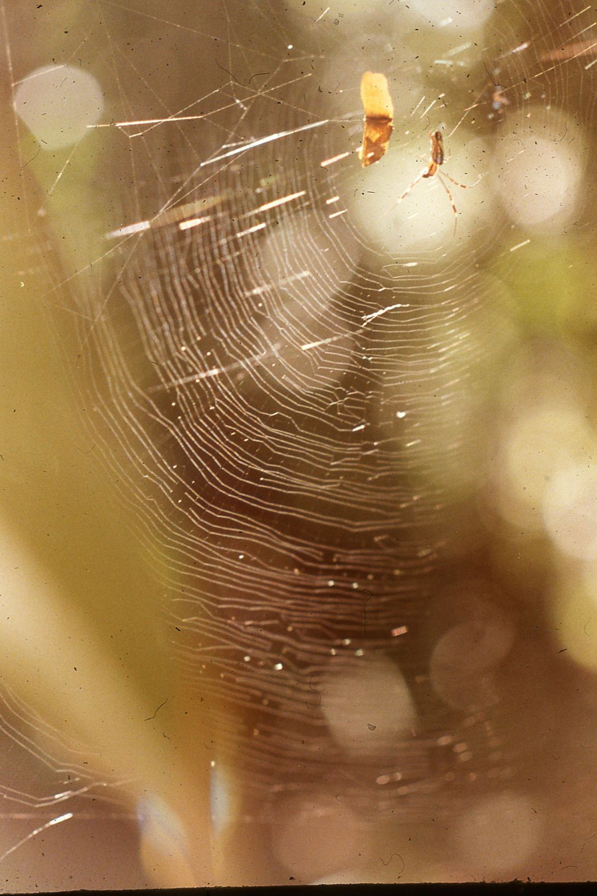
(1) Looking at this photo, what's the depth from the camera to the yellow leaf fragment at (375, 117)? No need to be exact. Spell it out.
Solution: twelve centimetres
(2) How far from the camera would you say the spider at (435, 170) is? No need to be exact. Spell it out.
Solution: twelve centimetres
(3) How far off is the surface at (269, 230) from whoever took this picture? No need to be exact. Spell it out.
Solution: thirteen centimetres
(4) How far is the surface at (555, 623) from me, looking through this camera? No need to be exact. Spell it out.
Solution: thirteen centimetres
